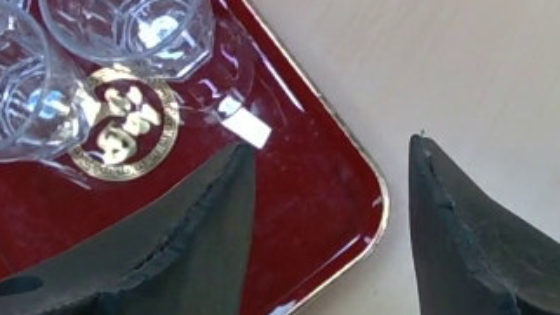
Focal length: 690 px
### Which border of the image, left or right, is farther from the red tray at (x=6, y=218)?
right

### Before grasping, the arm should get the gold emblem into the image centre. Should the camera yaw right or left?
left

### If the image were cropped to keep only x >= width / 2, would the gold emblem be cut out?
yes

